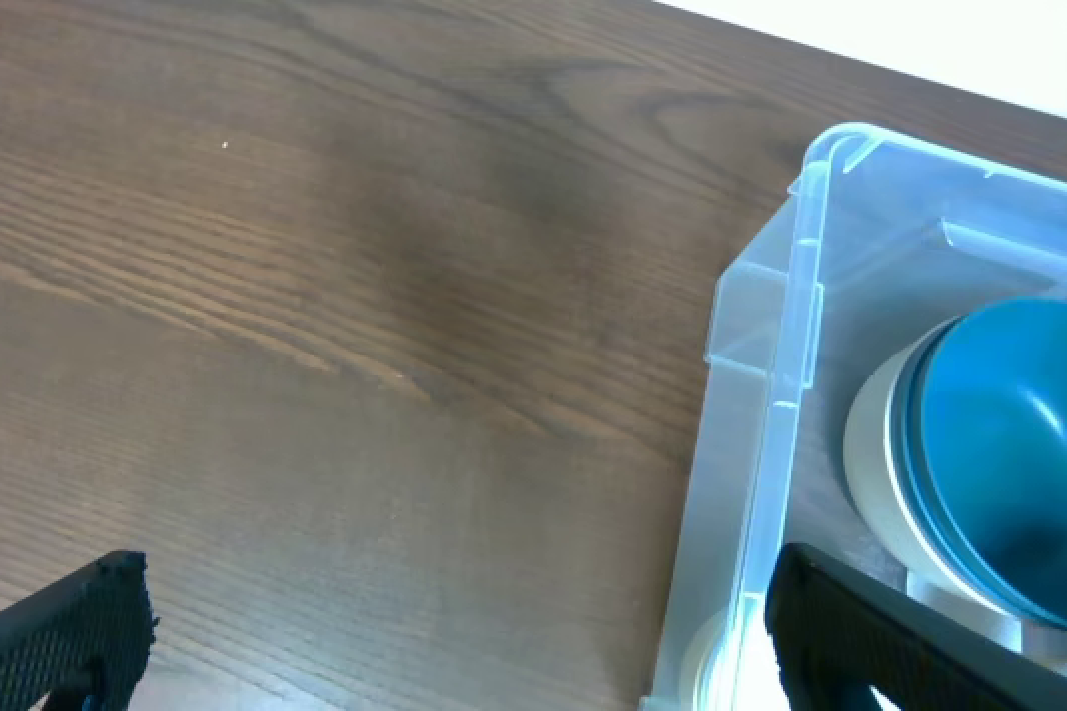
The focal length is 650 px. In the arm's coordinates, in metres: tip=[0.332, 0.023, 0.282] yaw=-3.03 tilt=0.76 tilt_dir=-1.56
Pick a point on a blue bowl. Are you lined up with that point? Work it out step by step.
Blue bowl: pixel (990, 438)
Going straight down, the gripper lands at: (394, 559)
Offset right in the picture ~ 0.348 m
Offset up in the picture ~ 0.069 m
Picture right, in the arm's axes = (cos(yaw), sin(yaw)) = (cos(-3.03), sin(-3.03)) = (-0.994, -0.111)
Picture up, in the arm's axes = (-sin(yaw), cos(yaw)) = (0.111, -0.994)
Move = offset right * picture right + offset up * picture up = 0.348 * (-0.994, -0.111) + 0.069 * (0.111, -0.994) = (-0.338, -0.107) m
New position = tip + move = (0.332, 0.023) + (-0.338, -0.107) = (-0.006, -0.084) m
Distance to move = sqrt((-0.338)**2 + (-0.107)**2) = 0.355 m
Lined up (within 0.02 m)? 0.355 >= 0.02, so no
